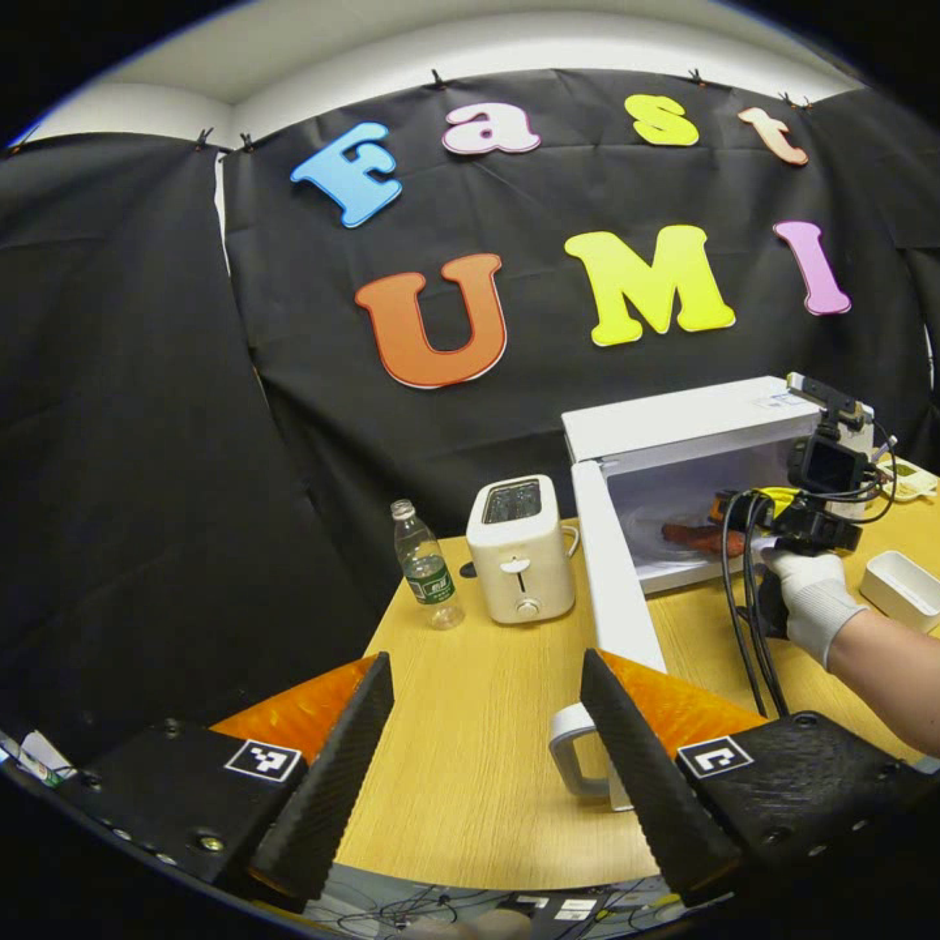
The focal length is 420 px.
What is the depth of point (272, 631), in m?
0.723
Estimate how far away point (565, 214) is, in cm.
72.7
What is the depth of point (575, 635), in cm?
49.6
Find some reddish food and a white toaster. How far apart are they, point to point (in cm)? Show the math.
Reddish food: pixel (699, 537), depth ≈ 53.9 cm
White toaster: pixel (513, 533), depth ≈ 49.9 cm
Offset across the image ≈ 27.0 cm
Depth offset = 53.9 − 49.9 = 4.0 cm
Distance = √(offset across the image² + depth offset²) = √(27.0² + 4.0²) = 27.3 cm
